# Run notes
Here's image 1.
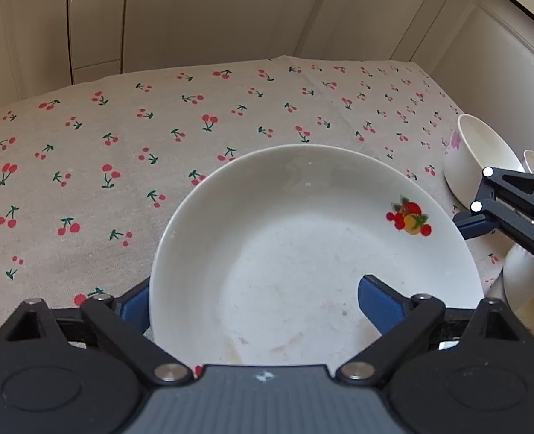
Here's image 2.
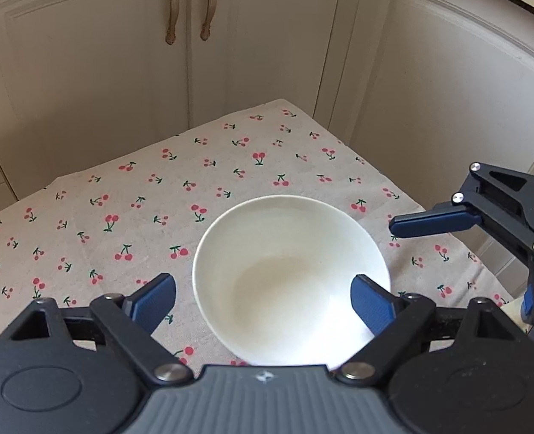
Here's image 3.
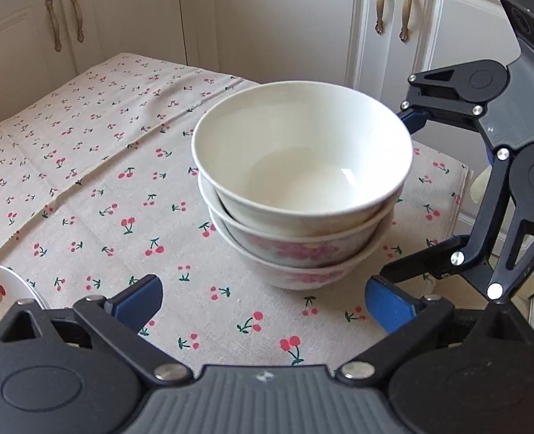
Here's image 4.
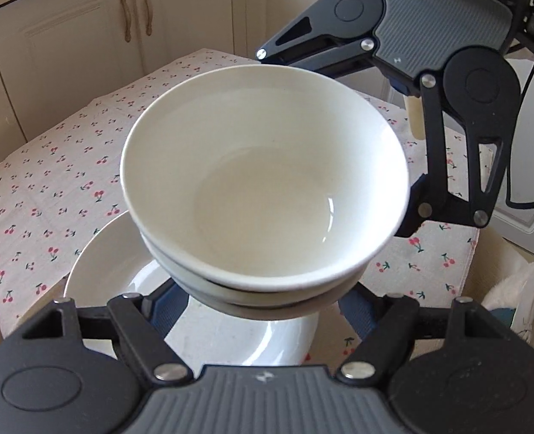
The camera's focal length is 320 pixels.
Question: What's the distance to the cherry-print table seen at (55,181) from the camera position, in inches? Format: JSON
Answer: {"answer_in": 13.4}

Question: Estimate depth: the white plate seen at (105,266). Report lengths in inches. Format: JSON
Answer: {"answer_in": 9.3}

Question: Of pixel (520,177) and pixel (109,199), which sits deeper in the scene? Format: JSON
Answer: {"answer": "pixel (520,177)"}

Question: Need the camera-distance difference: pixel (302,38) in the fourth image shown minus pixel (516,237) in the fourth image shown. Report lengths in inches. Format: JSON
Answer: {"answer_in": -24.5}

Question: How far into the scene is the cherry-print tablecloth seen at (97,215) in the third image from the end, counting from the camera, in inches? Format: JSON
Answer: {"answer_in": 9.6}

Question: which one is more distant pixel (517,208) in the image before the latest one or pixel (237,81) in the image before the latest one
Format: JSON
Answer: {"answer": "pixel (237,81) in the image before the latest one"}

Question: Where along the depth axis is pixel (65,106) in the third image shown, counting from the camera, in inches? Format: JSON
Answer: {"answer_in": 15.0}

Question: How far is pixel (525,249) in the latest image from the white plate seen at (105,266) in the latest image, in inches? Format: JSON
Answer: {"answer_in": 44.4}

